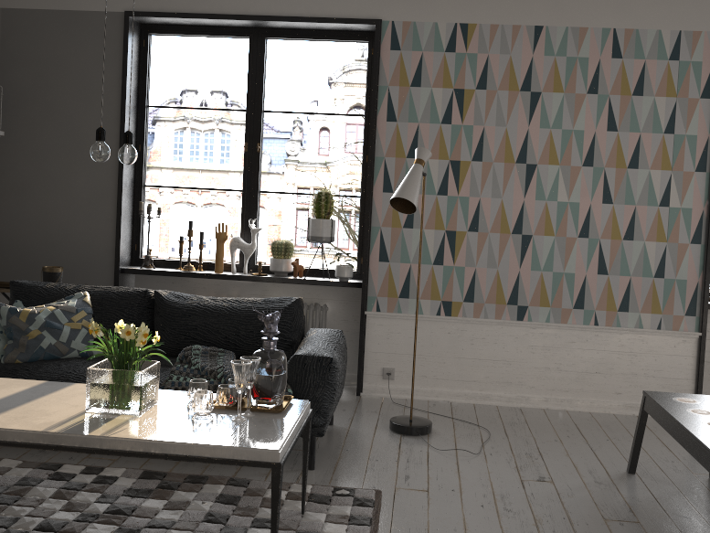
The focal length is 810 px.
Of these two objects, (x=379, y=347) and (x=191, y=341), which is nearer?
(x=191, y=341)

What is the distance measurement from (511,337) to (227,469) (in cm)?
237

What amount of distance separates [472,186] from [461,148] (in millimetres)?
276

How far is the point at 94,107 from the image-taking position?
5.78m

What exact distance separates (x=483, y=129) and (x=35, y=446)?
3695 mm

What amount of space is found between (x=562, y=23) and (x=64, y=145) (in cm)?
362

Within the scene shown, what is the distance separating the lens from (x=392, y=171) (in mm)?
5619

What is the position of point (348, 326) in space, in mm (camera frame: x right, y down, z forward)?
(-47, 445, 6018)

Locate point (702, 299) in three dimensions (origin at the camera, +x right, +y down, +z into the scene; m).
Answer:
(2.35, 0.22, 5.47)

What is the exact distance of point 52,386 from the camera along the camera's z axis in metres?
3.51

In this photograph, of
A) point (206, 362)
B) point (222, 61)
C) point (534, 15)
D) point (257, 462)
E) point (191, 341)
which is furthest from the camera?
point (222, 61)

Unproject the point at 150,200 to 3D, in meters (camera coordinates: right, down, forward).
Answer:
(-9.50, -3.06, 37.48)

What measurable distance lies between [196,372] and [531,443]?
199 cm

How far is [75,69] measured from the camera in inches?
227

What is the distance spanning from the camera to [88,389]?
312 cm

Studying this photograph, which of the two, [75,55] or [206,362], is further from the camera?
[75,55]

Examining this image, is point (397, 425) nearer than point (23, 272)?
Yes

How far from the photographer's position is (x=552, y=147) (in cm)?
550

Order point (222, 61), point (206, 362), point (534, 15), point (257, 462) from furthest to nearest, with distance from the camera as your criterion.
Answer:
point (222, 61) → point (534, 15) → point (206, 362) → point (257, 462)

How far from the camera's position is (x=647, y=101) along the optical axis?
214 inches

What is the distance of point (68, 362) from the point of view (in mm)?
4409

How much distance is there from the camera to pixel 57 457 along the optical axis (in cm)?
413

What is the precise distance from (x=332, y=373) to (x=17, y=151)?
126 inches
